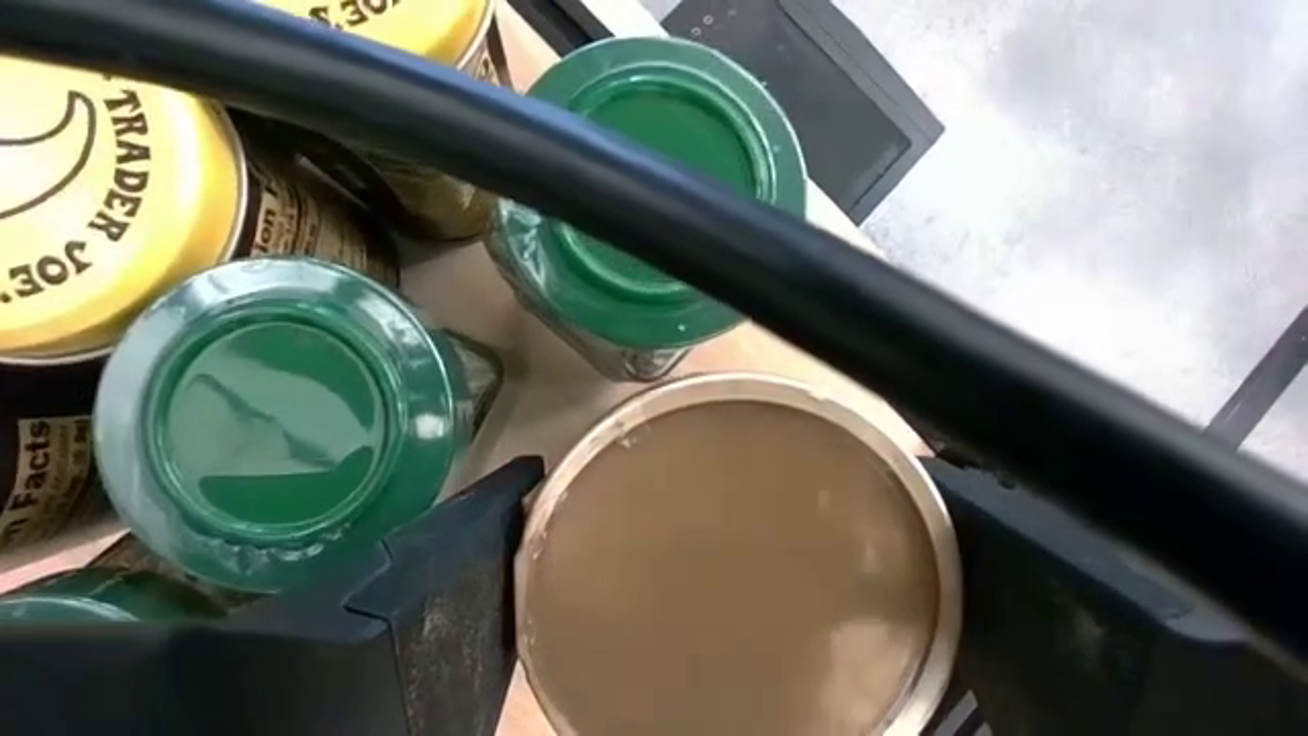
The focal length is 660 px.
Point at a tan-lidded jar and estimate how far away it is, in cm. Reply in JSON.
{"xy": [738, 563], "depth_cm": 8.7}
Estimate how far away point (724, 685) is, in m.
0.086
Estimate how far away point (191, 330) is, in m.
0.084
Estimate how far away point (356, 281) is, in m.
0.088
